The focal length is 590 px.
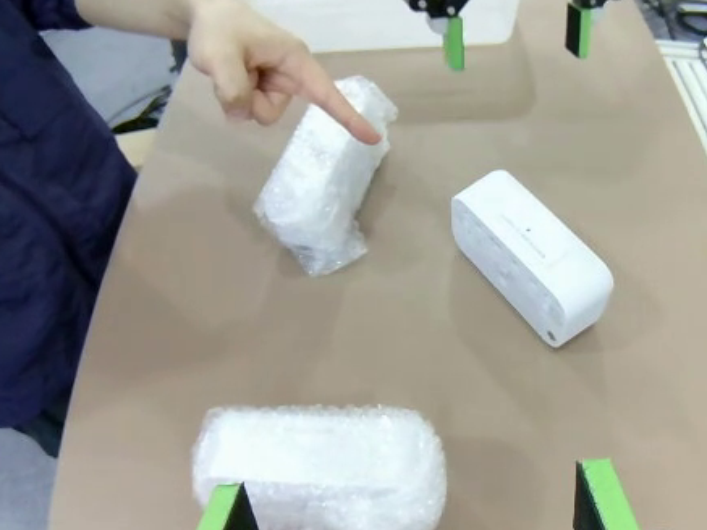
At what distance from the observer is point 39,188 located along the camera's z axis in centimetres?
53.0

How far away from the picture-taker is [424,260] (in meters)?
0.494

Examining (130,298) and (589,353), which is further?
(130,298)

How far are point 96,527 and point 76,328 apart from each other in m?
0.259

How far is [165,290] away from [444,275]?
24.7 cm

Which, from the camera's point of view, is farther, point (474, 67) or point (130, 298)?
point (474, 67)

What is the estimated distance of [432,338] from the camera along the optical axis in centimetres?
45.1

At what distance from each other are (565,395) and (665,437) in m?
0.084

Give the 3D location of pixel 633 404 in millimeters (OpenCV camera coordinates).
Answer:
(208, 102, 395)

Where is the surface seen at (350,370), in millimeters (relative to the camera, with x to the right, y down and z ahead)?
(-3, 81, 445)

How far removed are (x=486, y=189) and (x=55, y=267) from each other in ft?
1.380

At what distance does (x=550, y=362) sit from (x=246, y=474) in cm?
24.1

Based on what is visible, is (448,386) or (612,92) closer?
(448,386)

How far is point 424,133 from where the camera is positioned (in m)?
0.582

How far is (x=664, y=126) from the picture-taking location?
55.6 cm

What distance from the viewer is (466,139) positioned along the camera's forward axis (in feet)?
1.873

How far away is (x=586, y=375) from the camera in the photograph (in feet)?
1.360

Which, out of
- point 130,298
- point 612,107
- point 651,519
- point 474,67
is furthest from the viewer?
point 474,67

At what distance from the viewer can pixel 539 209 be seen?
421 mm

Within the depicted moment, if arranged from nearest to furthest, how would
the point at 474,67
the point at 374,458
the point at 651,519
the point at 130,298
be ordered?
the point at 374,458
the point at 651,519
the point at 130,298
the point at 474,67

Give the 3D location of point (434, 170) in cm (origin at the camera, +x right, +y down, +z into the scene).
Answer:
(7.5, -9.0, 55.1)

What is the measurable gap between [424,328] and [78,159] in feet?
1.309

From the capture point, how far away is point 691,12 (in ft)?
7.101
